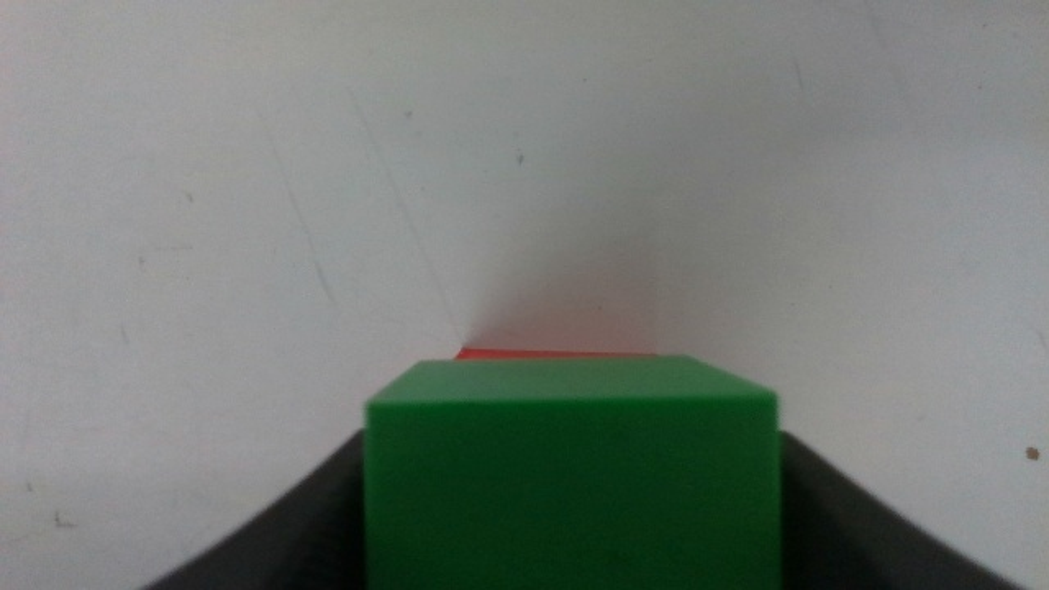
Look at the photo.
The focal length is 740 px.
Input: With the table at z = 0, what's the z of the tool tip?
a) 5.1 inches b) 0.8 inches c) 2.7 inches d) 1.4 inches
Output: c
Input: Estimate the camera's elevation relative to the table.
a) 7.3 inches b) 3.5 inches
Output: a
